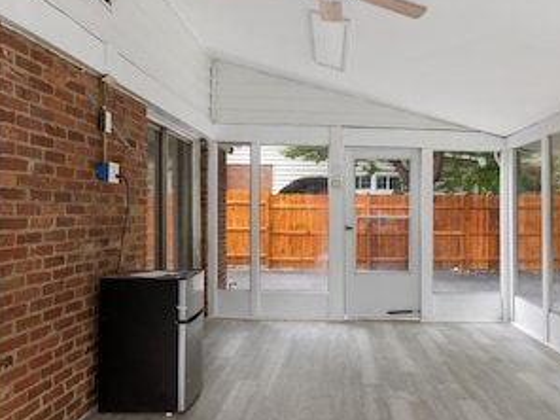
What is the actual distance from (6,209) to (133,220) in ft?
4.95

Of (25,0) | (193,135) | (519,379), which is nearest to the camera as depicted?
(25,0)

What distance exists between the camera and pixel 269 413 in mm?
3485

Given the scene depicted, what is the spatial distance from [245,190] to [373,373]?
10.2 ft

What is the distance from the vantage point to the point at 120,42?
4009 millimetres

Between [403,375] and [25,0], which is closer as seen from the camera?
[25,0]

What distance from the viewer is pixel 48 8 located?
3034 mm

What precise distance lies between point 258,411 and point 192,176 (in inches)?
138

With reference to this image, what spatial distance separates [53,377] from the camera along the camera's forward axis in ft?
10.2

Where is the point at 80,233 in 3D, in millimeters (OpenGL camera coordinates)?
(-1137, -143, -3411)

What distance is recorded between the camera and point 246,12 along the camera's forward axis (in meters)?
4.75

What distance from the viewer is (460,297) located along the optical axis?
6510 millimetres

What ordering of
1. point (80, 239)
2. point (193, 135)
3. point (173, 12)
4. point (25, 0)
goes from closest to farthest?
point (25, 0) < point (80, 239) < point (173, 12) < point (193, 135)

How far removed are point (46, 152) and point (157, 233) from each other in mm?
2217

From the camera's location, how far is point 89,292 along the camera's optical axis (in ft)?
11.5

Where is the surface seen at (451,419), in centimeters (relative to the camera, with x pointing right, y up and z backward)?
(105, -128, -330)

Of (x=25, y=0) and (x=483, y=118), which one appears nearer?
(x=25, y=0)

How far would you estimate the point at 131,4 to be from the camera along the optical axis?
421cm

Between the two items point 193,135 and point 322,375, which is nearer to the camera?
point 322,375

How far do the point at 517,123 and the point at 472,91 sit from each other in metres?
1.02

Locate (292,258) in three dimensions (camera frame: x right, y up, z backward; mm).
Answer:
(172, -583, -6719)

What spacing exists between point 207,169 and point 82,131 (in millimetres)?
3361

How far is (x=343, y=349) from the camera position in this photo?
5174mm
